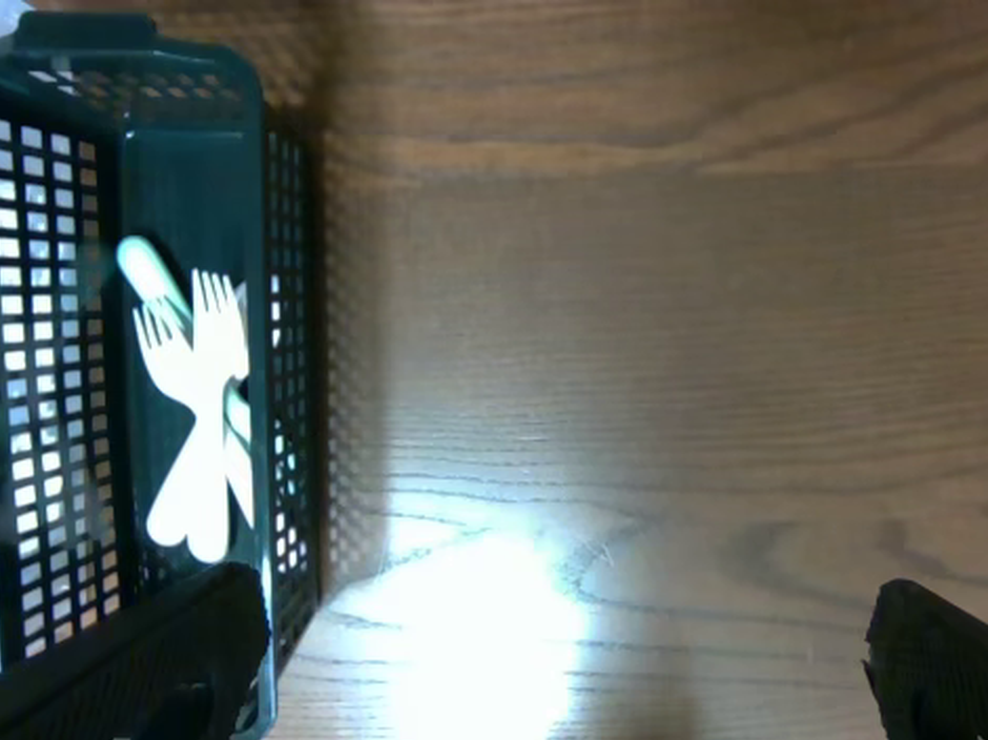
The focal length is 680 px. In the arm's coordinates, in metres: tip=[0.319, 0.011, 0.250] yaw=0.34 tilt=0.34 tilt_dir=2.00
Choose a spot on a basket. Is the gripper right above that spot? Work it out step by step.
Basket: pixel (116, 137)
Where the gripper would land: (580, 396)
Gap right in the image ≈ -0.235 m
Gap up in the image ≈ 0.131 m
Image right, in the arm's axes = (cos(yaw), sin(yaw)) = (cos(0.34), sin(0.34)) = (0.943, 0.333)
Image up, in the arm's axes = (-sin(yaw), cos(yaw)) = (-0.333, 0.943)
Move = gap right × image right + gap up × image up = -0.235 × (0.943, 0.333) + 0.131 × (-0.333, 0.943) = (-0.265, 0.045) m
New position = tip + move = (0.319, 0.011) + (-0.265, 0.045) = (0.054, 0.056) m
Length of the move = √((-0.265)² + 0.045²) = 0.269 m
Lined up (within 0.02 m)? 0.269 ≥ 0.02, so no
